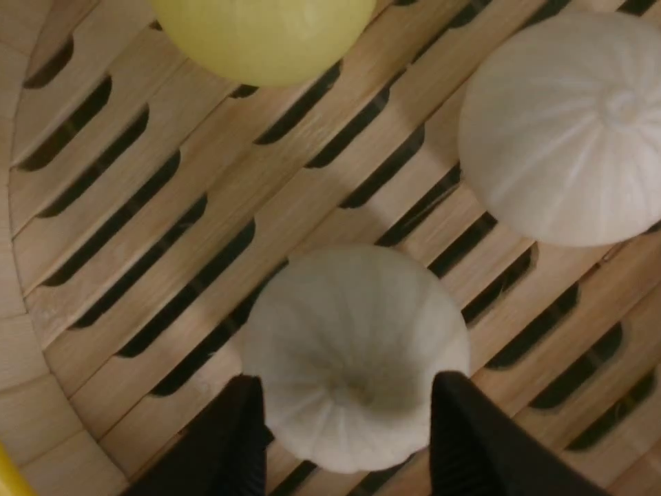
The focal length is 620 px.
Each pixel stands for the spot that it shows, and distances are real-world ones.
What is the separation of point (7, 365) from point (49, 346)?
0.017 m

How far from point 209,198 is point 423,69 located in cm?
6.6

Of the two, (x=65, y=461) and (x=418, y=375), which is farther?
(x=65, y=461)

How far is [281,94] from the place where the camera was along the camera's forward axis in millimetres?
168

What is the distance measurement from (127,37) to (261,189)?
55 mm

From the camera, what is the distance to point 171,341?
0.168 metres

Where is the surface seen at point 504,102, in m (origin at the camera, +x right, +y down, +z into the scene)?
(0.037, -0.031, 0.135)

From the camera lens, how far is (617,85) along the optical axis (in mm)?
125

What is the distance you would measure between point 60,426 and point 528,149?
0.133 meters

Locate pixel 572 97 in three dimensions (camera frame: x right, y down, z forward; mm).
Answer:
(48, -30, 127)

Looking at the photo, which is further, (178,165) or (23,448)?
(178,165)

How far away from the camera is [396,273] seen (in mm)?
142

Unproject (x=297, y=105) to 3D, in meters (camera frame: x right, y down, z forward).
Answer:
(-0.009, -0.038, 0.169)

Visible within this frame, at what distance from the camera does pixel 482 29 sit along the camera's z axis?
0.536ft

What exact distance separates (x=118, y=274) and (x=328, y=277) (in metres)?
0.064

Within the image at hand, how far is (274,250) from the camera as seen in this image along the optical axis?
0.547 ft

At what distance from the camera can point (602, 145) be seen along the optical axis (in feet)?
0.411

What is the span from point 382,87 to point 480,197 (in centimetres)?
4.2

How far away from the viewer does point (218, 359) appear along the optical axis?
166mm

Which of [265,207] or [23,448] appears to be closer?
[23,448]

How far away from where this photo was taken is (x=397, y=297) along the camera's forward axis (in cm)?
13.7
